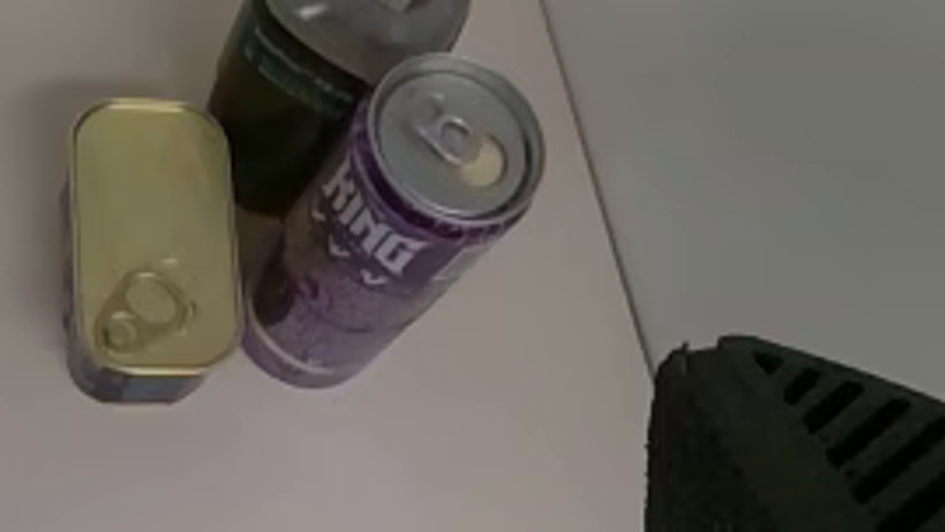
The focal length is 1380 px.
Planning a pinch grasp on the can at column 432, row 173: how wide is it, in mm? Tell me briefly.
The can at column 432, row 173 is roughly 51 mm across.

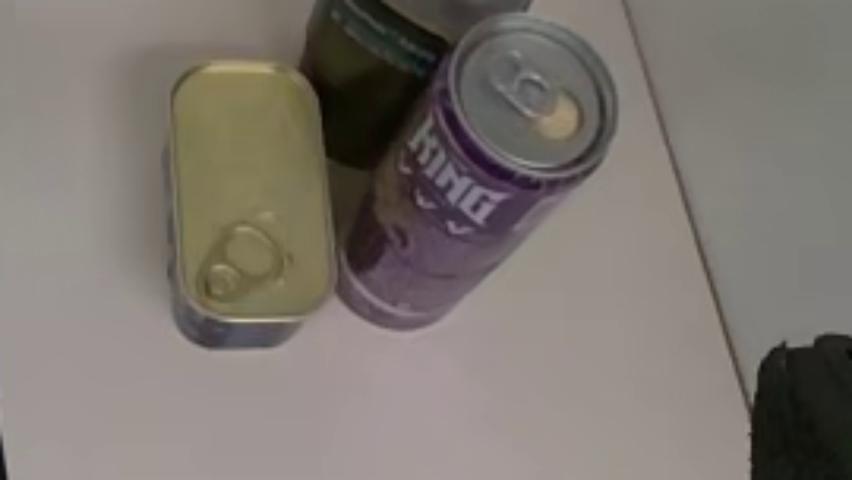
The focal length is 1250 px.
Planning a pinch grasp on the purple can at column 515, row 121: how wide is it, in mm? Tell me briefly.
The purple can at column 515, row 121 is roughly 51 mm across.

